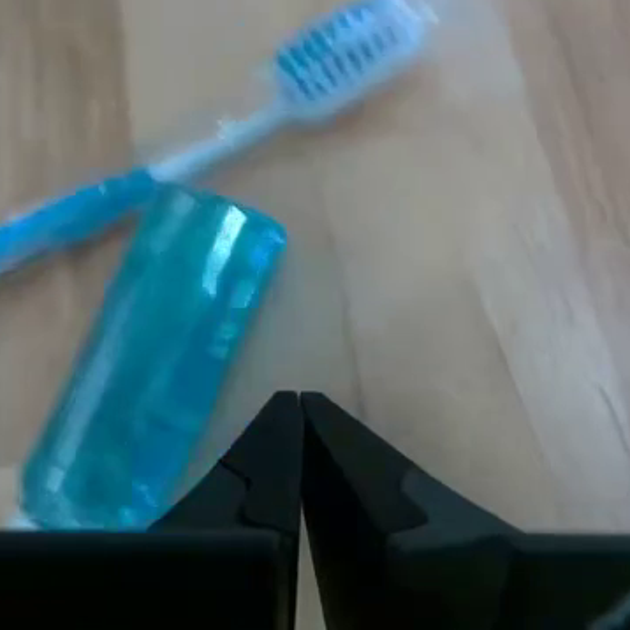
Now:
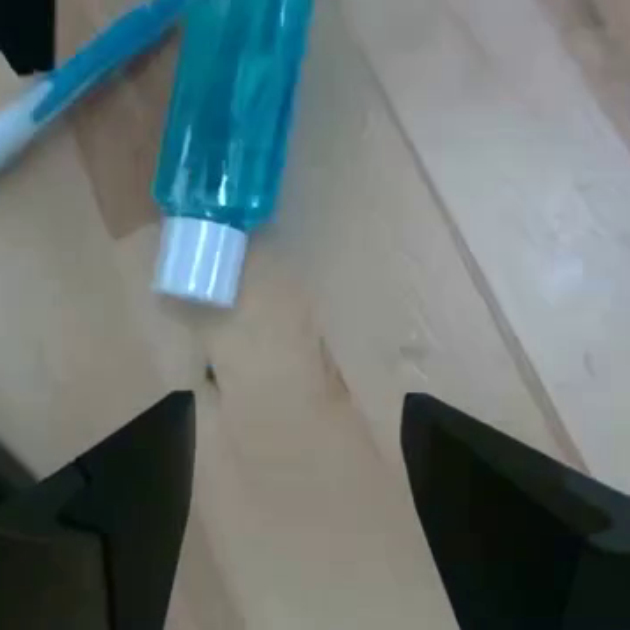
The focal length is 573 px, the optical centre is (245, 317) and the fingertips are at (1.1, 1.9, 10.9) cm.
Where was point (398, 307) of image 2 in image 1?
out of view
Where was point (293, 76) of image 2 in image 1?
[244, 339]
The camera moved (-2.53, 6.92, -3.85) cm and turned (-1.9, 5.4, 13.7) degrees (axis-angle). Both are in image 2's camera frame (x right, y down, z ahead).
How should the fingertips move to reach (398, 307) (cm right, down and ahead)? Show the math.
Match in image 1: out of view, so can't triangulate
Depth by eye ≈ 15.0 cm
Right of the camera = (x - centre x) · depth / focal length = (398 - 245) · 15.0 / 573 = 4.0 cm
Down from the camera = (y - centre y) · depth / focal length = (307 - 317) · 15.0 / 573 = -0.3 cm
From the fingertips = (right, down, depth) - fingertips = (4.0, -0.3, 15.0) - (1.1, 1.9, 10.9) = (2.9, -2.2, 4.1) cm
Between the fingers? no
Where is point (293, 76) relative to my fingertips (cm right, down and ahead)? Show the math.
Match in image 1: (244, 339)
Lens distortion: small
Without the rotation = (244, 339) rotated by (1.9, -5.4, -13.7) degrees = (193, 326)
Parallax in y = 326 - 76 = 250 px
Pixels from centre = 326 - 317 = 9 px
Depth = (focal length · move down - pixels from centre · move ahead) / parallax = (573 · 6.92 - 9 · (-3.85)) / 250 = (3965.16 - (-34.65)) / 250 = 3999.81 / 250 = 16.0 cm
Right of the camera = (x - centre x) · depth / focal length = (293 - 245) · 16.0 / 573 = 1.3 cm
Down from the camera = (y - centre y) · depth / focal length = (76 - 317) · 16.0 / 573 = -6.7 cm
From the fingertips = (right, down, depth) - fingertips = (1.3, -6.7, 16.0) - (1.1, 1.9, 10.9) = (0.2, -8.6, 5.1) cm
Between the fingers? no
